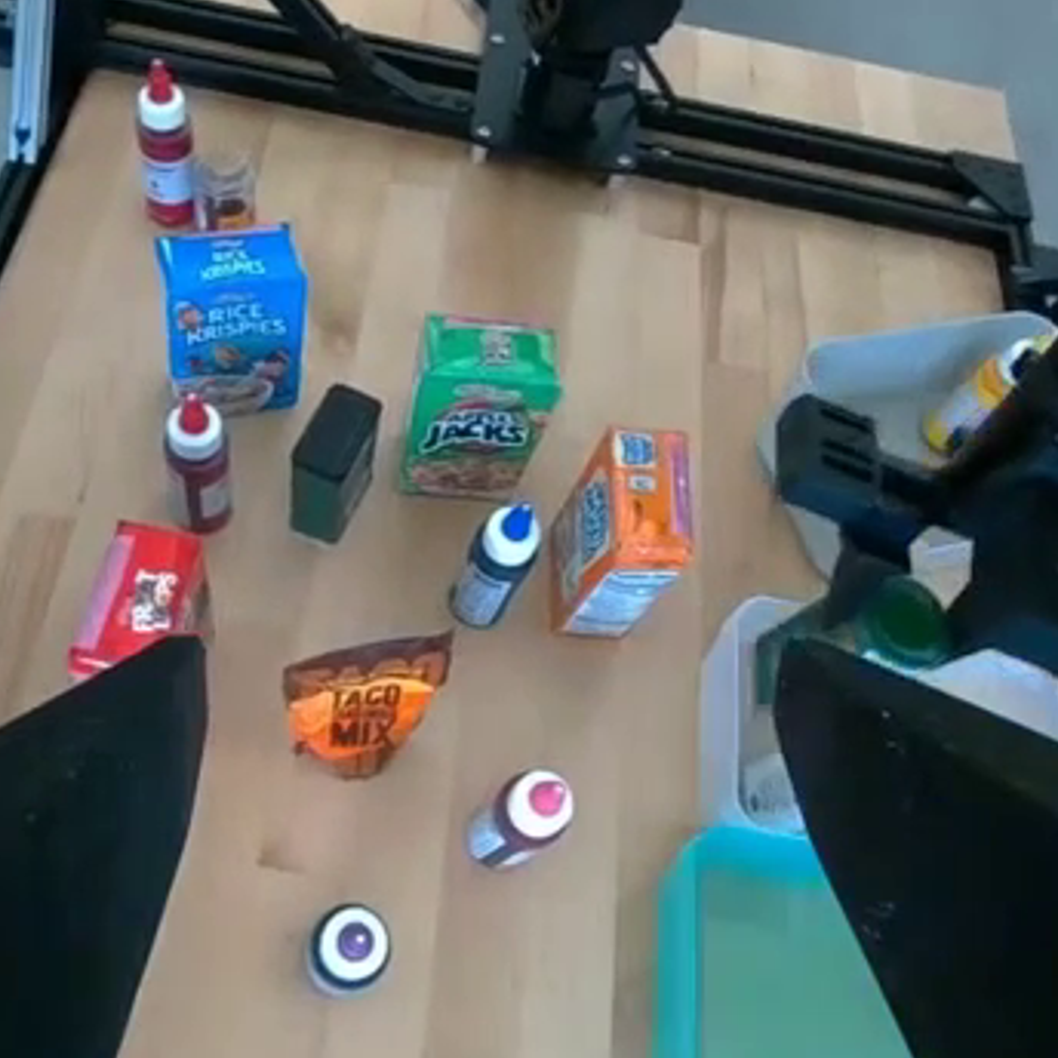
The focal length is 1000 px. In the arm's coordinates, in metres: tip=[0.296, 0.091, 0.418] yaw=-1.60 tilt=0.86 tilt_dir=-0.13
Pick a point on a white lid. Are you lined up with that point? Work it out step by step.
White lid: pixel (355, 939)
Going straight down, the gripper lands at: (344, 954)
Error right in the image ≈ 0.004 m
Error up in the image ≈ 0.006 m
Image right, in the arm's axes = (cos(yaw), sin(yaw)) = (cos(-1.60), sin(-1.60)) = (-0.029, -1.000)
Image up, in the arm's axes = (-sin(yaw), cos(yaw)) = (1.000, -0.029)
Move = error right * image right + error up * image up = 0.004 * (-0.029, -1.000) + 0.006 * (1.000, -0.029) = (0.006, -0.004) m
New position = tip + move = (0.296, 0.091) + (0.006, -0.004) = (0.302, 0.087) m
Distance to move = sqrt(0.006^2 + (-0.004)^2) = 0.007 m
Lined up (within 0.02 m)? 0.007 < 0.02, so yes
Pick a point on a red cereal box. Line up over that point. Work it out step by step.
Red cereal box: pixel (149, 595)
Going straight down, the gripper lands at: (344, 954)
Error right in the image ≈ -0.091 m
Error up in the image ≈ 0.140 m
Image right, in the arm's axes = (cos(yaw), sin(yaw)) = (cos(-1.60), sin(-1.60)) = (-0.029, -1.000)
Image up, in the arm's axes = (-sin(yaw), cos(yaw)) = (1.000, -0.029)
Move = error right * image right + error up * image up = -0.091 * (-0.029, -1.000) + 0.140 * (1.000, -0.029) = (0.143, 0.087) m
New position = tip + move = (0.296, 0.091) + (0.143, 0.087) = (0.439, 0.178) m
Distance to move = sqrt(0.143^2 + 0.087^2) = 0.167 m
Lined up to begin with (within 0.02 m)? 0.167 >= 0.02, so no
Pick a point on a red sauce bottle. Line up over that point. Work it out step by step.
Red sauce bottle: pixel (198, 432)
Going straight down, the gripper lands at: (344, 954)
Error right in the image ≈ -0.082 m
Error up in the image ≈ 0.242 m
Image right, in the arm's axes = (cos(yaw), sin(yaw)) = (cos(-1.60), sin(-1.60)) = (-0.029, -1.000)
Image up, in the arm's axes = (-sin(yaw), cos(yaw)) = (1.000, -0.029)
Move = error right * image right + error up * image up = -0.082 * (-0.029, -1.000) + 0.242 * (1.000, -0.029) = (0.244, 0.075) m
New position = tip + move = (0.296, 0.091) + (0.244, 0.075) = (0.540, 0.166) m
Distance to move = sqrt(0.244^2 + 0.075^2) = 0.255 m
Lined up to begin with (within 0.02 m)? 0.255 >= 0.02, so no
